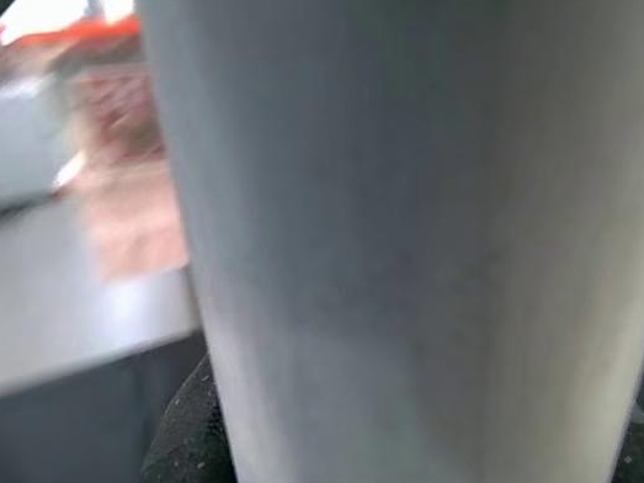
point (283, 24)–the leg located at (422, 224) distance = 2.1 centimeters
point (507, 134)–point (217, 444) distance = 5.3 centimeters
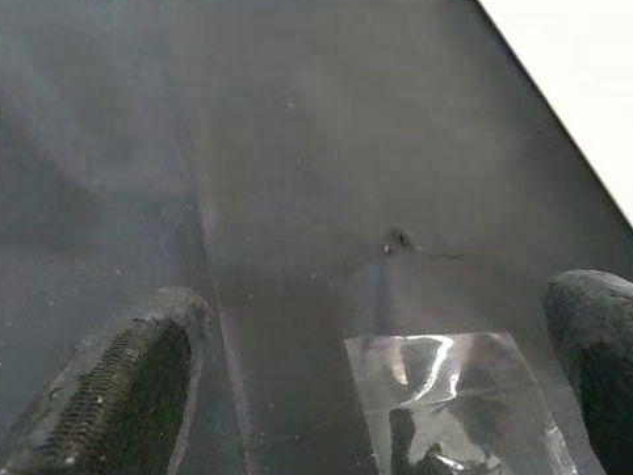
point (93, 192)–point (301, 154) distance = 8.2 centimeters
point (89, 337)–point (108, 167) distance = 13.6 centimeters
